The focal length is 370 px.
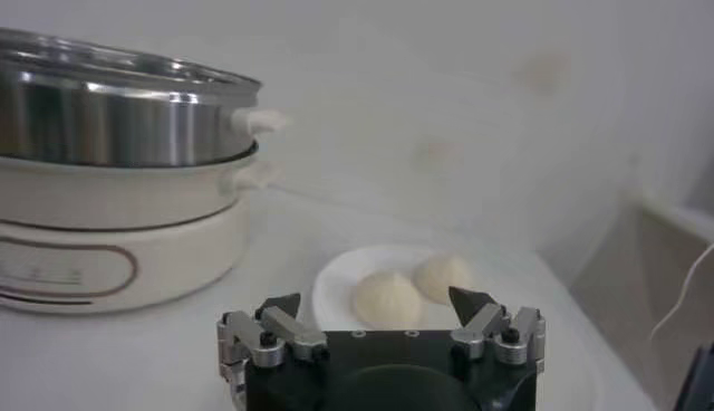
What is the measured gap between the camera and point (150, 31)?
2.203 ft

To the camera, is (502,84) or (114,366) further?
(502,84)

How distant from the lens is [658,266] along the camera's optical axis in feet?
2.302

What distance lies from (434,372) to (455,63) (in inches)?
23.96

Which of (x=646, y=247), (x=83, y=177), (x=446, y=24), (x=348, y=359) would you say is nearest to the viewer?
(x=348, y=359)

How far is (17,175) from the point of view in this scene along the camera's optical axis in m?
0.273

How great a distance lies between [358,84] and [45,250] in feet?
1.708

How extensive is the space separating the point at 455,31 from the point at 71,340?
661 mm

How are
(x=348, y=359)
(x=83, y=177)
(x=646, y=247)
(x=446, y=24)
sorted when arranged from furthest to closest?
(x=646, y=247)
(x=446, y=24)
(x=83, y=177)
(x=348, y=359)

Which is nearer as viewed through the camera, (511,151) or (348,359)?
(348,359)

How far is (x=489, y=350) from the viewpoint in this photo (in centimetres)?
15.4

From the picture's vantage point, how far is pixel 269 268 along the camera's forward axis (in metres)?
0.495

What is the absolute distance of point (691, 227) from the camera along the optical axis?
2.162 ft

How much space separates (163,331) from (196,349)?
38mm

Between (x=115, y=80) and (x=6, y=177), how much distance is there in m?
0.113

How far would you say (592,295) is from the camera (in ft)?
2.386

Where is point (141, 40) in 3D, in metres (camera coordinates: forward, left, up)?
(0.673, 0.405, 0.317)

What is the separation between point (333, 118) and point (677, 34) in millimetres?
585

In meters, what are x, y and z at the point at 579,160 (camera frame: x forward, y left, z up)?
(0.662, -0.399, 0.094)

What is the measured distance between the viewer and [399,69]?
2.124 feet

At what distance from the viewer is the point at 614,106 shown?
63.3 cm

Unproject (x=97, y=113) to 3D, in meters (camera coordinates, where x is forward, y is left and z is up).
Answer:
(0.260, 0.187, 0.070)
